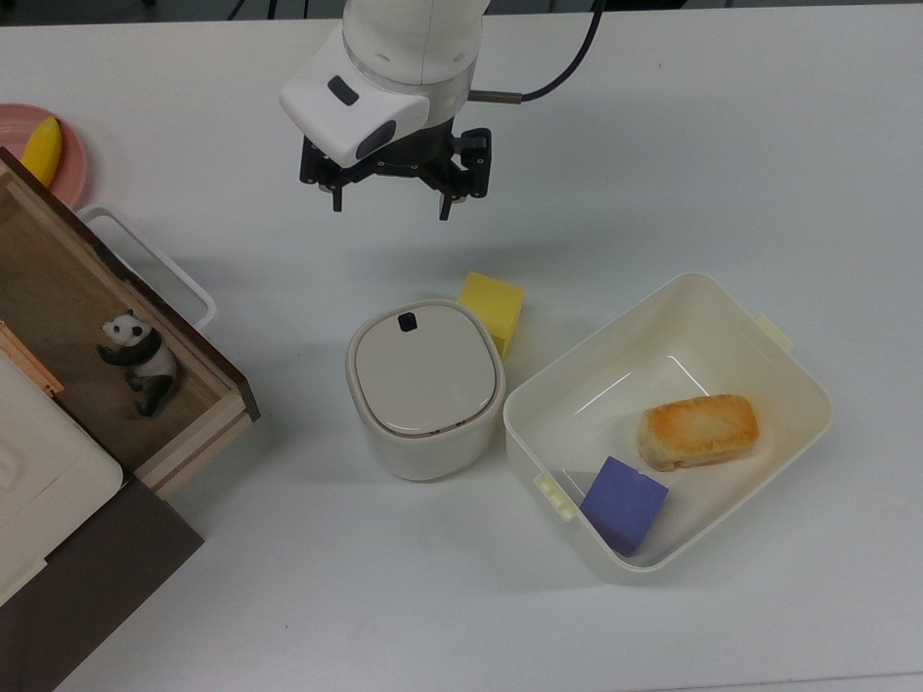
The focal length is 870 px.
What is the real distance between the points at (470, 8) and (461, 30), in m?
0.019
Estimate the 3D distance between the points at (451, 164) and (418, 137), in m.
0.111
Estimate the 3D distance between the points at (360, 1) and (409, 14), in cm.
3.2
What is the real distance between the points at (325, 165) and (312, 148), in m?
0.044
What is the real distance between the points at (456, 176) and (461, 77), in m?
0.166
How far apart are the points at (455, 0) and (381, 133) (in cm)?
10.5
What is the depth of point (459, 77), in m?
0.539
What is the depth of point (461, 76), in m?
0.541
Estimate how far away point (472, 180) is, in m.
0.686
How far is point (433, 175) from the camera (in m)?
0.669
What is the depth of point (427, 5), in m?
0.466
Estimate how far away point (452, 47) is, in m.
0.512
